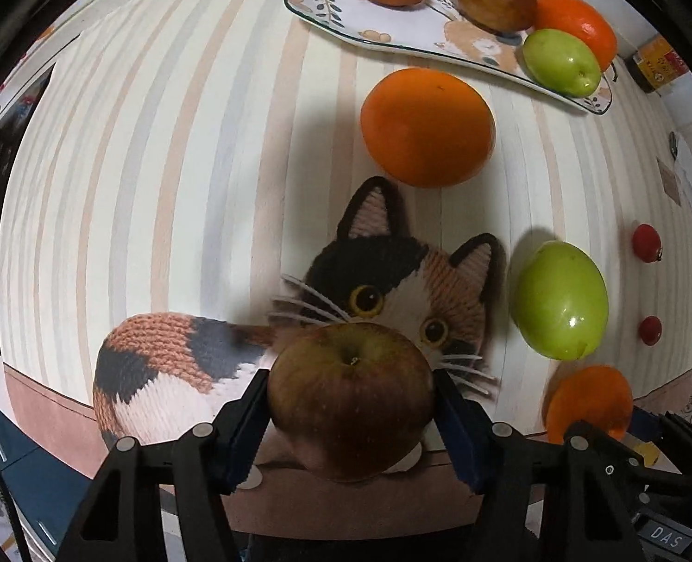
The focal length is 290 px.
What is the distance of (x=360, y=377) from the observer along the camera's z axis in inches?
3.28

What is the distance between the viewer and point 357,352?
0.098 m

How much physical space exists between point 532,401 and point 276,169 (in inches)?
8.17

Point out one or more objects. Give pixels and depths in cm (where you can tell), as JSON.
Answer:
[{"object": "apple", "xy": [350, 395], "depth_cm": 8.0}, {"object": "ceramic serving plate", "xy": [329, 16]}, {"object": "knitted-look calico cat", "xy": [386, 285], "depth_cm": 14.1}, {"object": "yellow-labelled jar", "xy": [659, 64]}]

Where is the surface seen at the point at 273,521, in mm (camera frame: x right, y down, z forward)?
(-50, 159, 135)

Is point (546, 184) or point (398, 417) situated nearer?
point (398, 417)

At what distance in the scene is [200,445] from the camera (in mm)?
62

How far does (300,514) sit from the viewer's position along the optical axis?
13.6cm

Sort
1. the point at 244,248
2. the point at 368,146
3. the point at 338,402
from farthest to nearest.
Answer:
1. the point at 244,248
2. the point at 368,146
3. the point at 338,402

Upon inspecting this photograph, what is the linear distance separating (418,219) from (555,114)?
16.1cm

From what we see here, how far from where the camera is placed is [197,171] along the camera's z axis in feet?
0.454

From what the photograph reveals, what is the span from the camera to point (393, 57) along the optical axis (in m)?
0.144

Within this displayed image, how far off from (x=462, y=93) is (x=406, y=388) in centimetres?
12.0

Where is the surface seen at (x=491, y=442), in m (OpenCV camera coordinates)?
(0.041, 0.045, 0.063)

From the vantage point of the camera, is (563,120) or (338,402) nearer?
(338,402)

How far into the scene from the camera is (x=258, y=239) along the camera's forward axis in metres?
0.139

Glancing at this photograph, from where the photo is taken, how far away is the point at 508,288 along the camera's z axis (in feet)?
0.470

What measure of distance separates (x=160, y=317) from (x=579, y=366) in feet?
0.900
